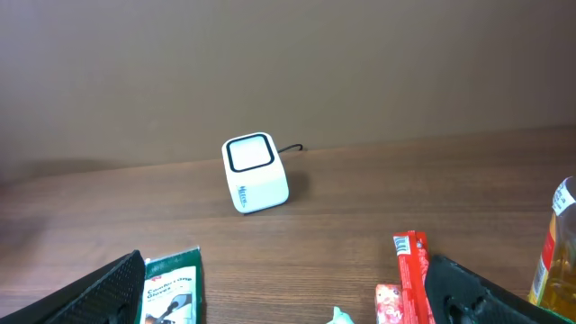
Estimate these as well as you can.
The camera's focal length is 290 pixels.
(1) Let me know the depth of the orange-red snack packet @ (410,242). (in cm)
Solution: 29.6 centimeters.
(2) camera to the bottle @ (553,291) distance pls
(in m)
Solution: 0.193 meters.
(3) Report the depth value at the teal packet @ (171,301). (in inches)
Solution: 13.0 inches.
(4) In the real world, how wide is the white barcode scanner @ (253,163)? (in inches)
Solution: 3.5 inches.
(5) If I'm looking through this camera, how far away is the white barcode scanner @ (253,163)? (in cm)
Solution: 46.7 centimeters.
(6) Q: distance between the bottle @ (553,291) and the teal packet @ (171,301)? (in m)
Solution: 0.344 meters.
